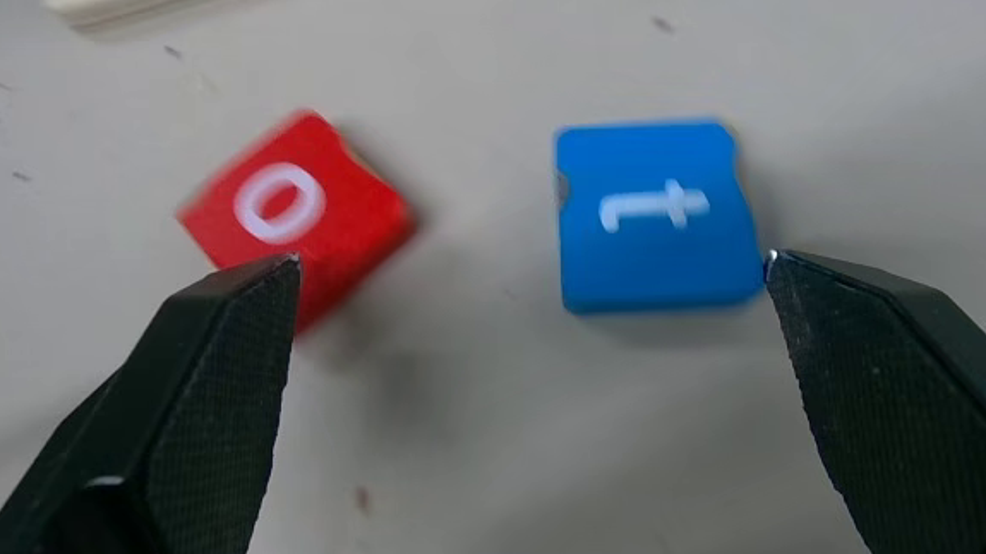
Q: What's the actual width across the blue block near [655, 218]?
A) 0.24m
B) 0.12m
C) 0.06m
D) 0.03m
A: D
